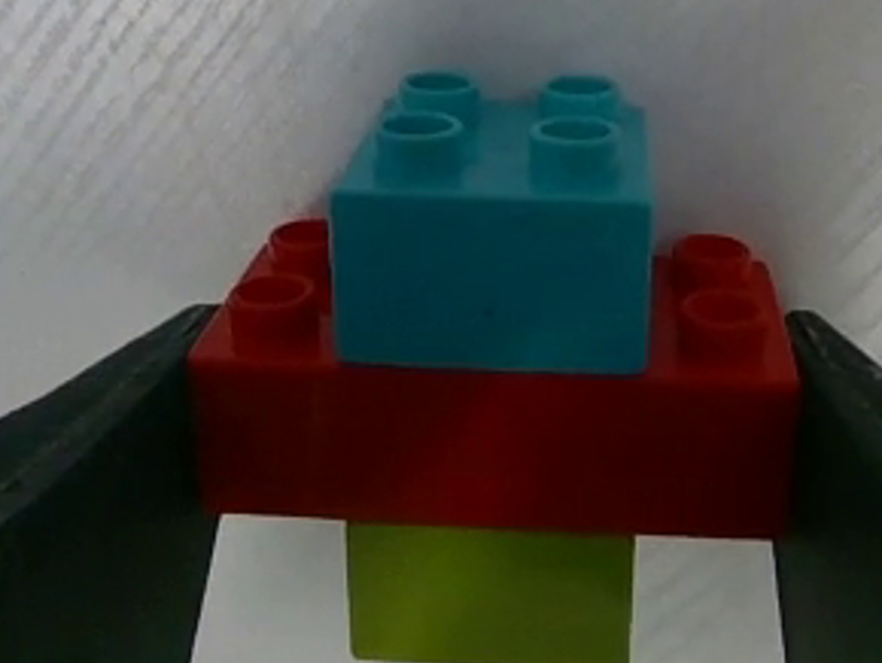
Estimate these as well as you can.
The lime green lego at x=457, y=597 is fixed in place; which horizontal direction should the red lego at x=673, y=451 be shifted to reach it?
left

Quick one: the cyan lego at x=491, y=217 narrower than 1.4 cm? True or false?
false

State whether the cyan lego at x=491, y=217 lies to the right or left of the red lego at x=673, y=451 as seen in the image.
left

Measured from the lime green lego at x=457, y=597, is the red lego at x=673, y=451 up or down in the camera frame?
up

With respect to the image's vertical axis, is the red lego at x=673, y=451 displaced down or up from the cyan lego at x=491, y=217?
down

